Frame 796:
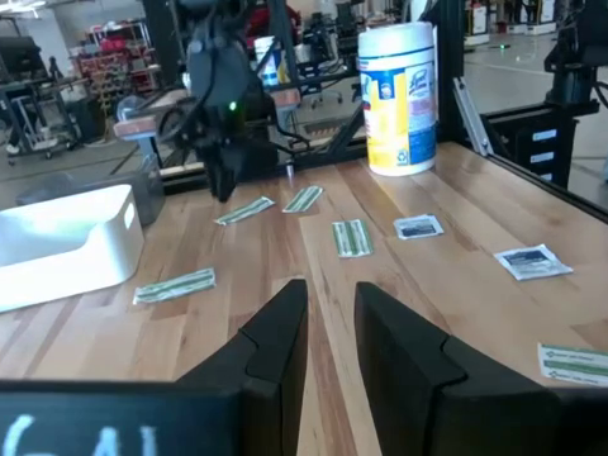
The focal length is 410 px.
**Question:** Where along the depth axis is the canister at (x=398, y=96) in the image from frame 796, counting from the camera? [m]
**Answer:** 0.587 m

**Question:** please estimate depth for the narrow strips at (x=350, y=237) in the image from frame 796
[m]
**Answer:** 0.497 m

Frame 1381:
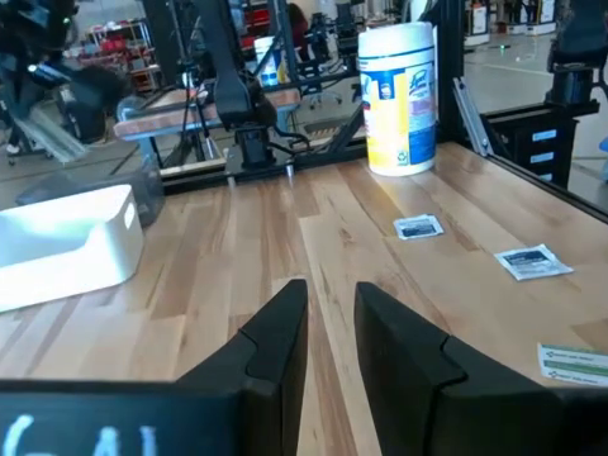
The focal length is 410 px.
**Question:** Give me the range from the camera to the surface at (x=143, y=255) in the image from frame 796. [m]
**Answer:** 0.545 m

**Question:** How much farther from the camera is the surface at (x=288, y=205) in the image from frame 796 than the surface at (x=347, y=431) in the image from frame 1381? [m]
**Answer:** 0.348 m

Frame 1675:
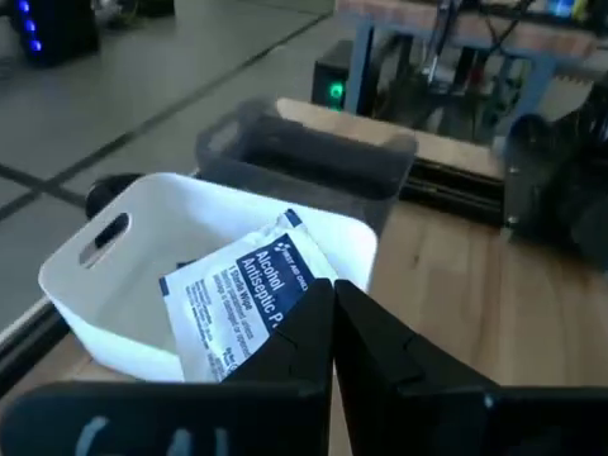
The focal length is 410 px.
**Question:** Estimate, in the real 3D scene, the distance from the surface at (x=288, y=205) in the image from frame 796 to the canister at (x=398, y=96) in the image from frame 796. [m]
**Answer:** 0.222 m

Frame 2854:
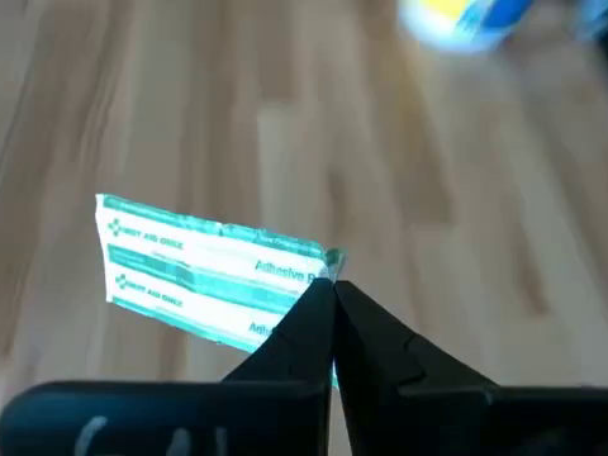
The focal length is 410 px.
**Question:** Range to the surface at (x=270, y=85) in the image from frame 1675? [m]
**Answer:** 2.771 m

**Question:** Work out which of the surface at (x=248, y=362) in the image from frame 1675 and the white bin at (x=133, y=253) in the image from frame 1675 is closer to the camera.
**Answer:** the surface at (x=248, y=362) in the image from frame 1675

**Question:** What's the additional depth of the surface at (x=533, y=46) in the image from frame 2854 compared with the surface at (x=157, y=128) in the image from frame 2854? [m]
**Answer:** 0.099 m

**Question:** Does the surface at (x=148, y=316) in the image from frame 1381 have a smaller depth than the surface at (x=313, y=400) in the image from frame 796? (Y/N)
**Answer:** N

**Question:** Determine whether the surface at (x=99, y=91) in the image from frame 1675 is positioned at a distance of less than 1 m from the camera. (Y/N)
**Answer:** N

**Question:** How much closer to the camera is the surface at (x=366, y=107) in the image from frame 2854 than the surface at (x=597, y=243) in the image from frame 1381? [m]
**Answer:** 0.084 m

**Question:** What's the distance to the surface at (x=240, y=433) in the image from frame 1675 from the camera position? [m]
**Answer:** 0.035 m

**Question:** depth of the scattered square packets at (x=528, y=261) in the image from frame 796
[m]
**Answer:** 0.394 m

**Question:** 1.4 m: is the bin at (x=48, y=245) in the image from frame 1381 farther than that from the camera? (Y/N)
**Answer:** N

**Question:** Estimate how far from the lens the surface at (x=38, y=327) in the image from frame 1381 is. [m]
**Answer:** 0.429 m

